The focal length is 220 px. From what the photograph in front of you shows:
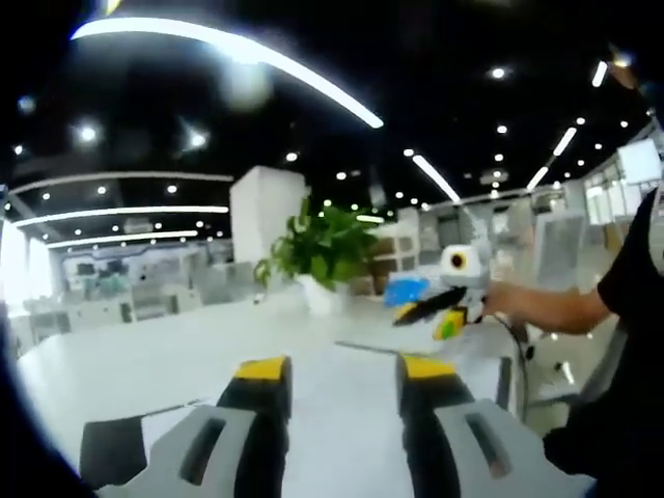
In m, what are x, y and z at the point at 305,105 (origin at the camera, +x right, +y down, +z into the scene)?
(-0.449, -1.930, 2.357)

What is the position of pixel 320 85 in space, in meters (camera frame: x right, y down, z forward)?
(-0.194, -1.614, 1.649)

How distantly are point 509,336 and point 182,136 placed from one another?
369.0 centimetres

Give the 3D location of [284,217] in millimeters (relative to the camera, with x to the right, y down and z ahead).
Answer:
(-947, -638, 3654)

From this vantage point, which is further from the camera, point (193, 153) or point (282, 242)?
point (193, 153)

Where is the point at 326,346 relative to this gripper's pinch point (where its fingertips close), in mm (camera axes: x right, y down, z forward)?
(-25, 127, 281)

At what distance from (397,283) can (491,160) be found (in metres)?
4.786

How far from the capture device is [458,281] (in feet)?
1.044

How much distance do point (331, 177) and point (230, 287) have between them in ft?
10.569

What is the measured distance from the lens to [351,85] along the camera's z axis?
206.3 centimetres

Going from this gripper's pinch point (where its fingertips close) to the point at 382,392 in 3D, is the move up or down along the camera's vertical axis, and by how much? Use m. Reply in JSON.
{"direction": "down", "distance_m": 0.116}

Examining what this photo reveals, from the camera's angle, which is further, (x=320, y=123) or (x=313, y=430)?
(x=320, y=123)

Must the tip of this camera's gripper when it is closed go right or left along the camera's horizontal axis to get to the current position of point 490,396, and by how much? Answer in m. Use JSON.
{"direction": "right", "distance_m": 0.161}

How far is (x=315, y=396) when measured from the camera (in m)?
0.234

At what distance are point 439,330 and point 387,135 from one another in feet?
11.967

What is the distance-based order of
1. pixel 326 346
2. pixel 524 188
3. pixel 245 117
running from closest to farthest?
pixel 326 346 < pixel 245 117 < pixel 524 188

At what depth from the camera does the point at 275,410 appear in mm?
68

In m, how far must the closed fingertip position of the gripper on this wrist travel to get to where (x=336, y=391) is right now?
0.172

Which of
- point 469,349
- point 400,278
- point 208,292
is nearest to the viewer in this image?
point 469,349

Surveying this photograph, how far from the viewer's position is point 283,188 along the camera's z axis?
3685 millimetres

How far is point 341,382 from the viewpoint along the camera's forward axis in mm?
266

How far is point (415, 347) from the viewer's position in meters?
0.335

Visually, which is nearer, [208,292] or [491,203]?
[208,292]

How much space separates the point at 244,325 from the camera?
610 millimetres

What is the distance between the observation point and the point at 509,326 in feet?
0.976

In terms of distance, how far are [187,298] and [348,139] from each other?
3306 mm

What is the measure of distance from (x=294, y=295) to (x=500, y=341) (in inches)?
37.39
